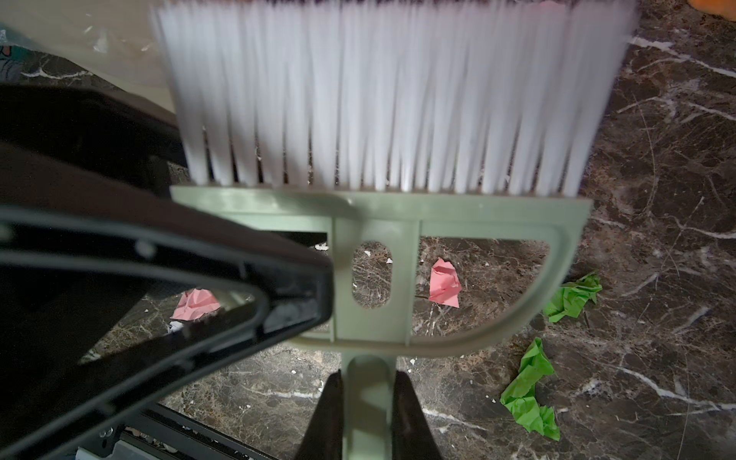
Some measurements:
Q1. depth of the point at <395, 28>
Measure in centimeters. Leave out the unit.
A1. 5.8

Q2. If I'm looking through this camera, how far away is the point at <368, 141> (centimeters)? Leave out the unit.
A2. 6.6

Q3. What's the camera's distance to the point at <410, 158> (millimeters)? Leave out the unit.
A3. 67

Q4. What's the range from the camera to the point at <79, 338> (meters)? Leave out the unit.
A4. 0.077

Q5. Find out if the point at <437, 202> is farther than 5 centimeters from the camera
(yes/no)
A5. yes

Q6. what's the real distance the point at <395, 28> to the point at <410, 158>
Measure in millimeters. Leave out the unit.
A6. 27

